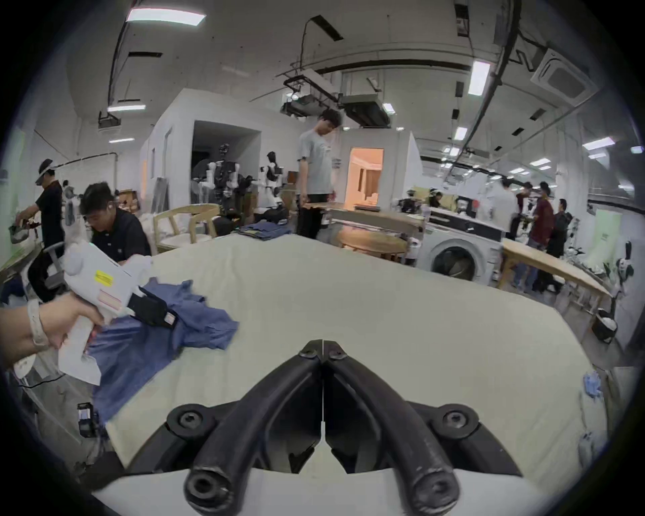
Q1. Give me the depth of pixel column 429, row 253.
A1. 1.22 metres

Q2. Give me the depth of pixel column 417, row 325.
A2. 0.47 metres

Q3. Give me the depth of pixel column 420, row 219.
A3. 1.35 metres

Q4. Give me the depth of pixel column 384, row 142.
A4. 5.25 metres

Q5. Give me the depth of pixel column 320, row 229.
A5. 1.92 metres

